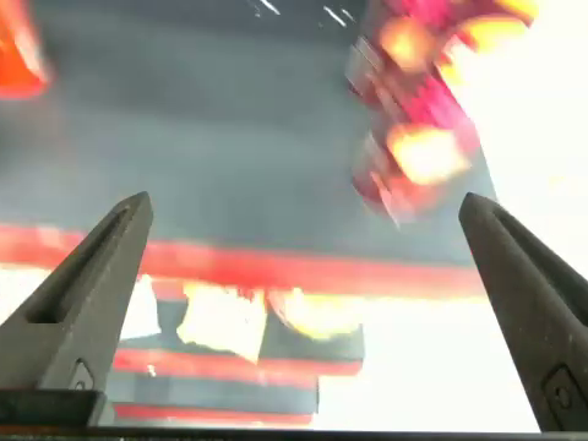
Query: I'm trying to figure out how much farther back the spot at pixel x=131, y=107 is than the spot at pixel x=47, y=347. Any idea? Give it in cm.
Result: 32.5
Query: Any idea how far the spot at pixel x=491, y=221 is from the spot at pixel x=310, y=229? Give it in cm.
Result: 24.5
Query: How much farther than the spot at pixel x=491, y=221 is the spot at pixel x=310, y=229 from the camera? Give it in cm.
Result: 24.1
